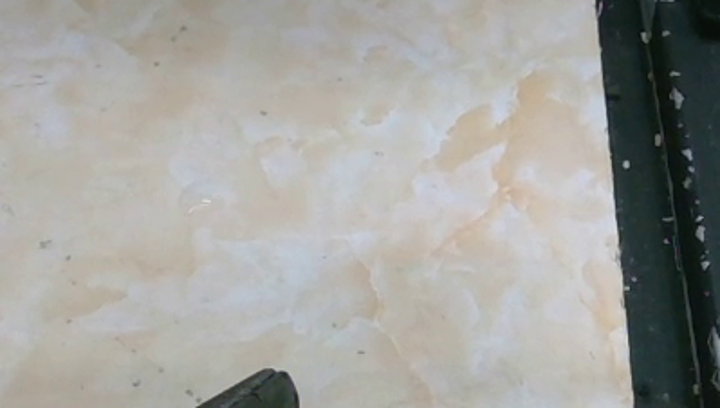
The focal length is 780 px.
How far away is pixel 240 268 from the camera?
0.716ft

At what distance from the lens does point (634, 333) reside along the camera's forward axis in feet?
0.665

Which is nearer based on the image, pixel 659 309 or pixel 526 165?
pixel 659 309

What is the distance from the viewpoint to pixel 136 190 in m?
0.239

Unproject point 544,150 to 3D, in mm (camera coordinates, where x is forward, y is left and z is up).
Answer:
(234, -56, 16)

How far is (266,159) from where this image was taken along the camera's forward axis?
0.242m

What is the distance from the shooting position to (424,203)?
22.6 centimetres

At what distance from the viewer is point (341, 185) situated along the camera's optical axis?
23.3 centimetres

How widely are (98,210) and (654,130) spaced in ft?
0.558

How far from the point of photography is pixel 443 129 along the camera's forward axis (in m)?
0.243

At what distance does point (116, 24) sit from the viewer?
28.8cm

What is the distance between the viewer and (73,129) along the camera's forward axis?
0.258 meters

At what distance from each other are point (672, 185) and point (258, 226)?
0.123 m

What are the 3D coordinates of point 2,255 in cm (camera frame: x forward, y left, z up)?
(22.9, 9.3, -1.5)

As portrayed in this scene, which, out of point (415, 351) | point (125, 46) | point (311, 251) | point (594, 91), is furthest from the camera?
point (125, 46)

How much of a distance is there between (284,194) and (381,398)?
0.234ft

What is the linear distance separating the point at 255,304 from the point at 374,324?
0.104 feet

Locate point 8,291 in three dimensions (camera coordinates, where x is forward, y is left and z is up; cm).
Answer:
(22.1, 8.9, -2.4)

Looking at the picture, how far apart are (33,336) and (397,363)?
9.2 centimetres

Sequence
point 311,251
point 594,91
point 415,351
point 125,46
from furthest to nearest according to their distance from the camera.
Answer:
point 125,46 → point 594,91 → point 311,251 → point 415,351

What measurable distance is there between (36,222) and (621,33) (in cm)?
19.9

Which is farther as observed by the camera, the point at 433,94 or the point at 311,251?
the point at 433,94

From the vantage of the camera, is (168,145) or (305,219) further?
(168,145)
